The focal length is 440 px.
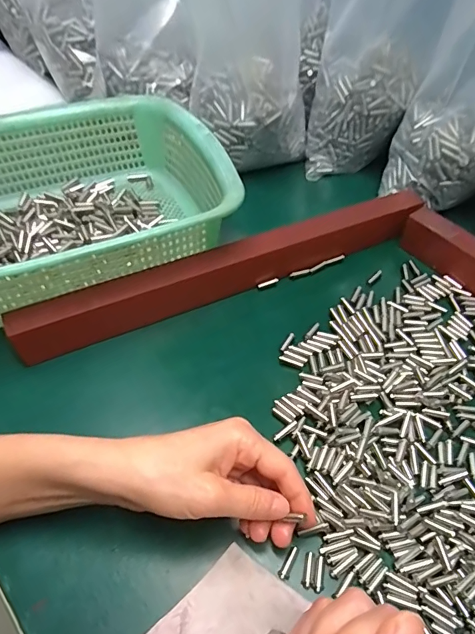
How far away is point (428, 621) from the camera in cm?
22.7

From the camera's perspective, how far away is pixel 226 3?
51.0 cm

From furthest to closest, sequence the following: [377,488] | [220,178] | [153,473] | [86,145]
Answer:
[86,145] > [220,178] > [377,488] > [153,473]

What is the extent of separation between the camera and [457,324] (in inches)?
15.22

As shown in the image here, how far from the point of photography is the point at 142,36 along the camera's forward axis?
551 mm

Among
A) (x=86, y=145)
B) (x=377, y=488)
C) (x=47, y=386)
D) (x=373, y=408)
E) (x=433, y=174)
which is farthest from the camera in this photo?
(x=86, y=145)

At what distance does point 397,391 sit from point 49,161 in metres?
0.422

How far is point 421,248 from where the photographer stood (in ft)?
1.467

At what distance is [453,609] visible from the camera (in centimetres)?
22.6

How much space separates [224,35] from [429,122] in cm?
23.8

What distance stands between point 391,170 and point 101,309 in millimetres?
344

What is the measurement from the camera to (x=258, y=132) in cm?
50.8

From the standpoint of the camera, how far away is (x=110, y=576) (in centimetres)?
26.1

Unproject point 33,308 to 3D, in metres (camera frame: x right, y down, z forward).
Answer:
(-0.155, -0.003, 0.365)

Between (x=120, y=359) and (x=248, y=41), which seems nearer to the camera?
(x=120, y=359)

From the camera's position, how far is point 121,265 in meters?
0.386

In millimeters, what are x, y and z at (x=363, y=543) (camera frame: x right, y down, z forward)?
(81, 145, 259)

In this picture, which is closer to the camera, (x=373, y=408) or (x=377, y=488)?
(x=377, y=488)

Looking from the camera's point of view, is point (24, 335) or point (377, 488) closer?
point (377, 488)

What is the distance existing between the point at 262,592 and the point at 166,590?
0.059 metres

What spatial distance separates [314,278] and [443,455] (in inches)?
8.22

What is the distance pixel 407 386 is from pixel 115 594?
0.829 ft

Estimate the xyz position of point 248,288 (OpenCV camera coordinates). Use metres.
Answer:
(0.012, -0.024, 0.430)
